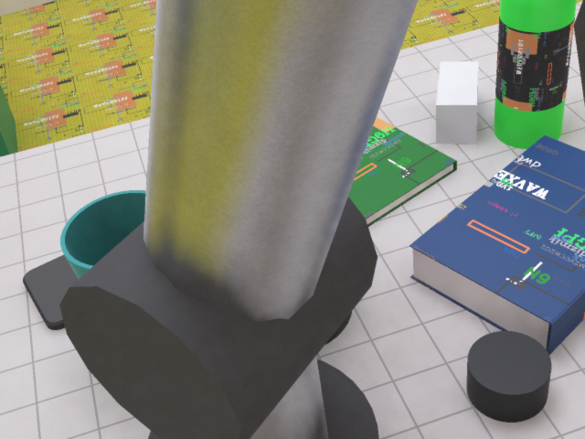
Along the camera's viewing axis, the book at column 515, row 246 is 59 cm out.
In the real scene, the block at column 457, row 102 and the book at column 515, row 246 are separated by 18 cm, point to point.
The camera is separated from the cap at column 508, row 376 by 51 cm.
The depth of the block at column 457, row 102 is 72 cm.
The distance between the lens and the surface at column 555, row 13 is 65 cm.
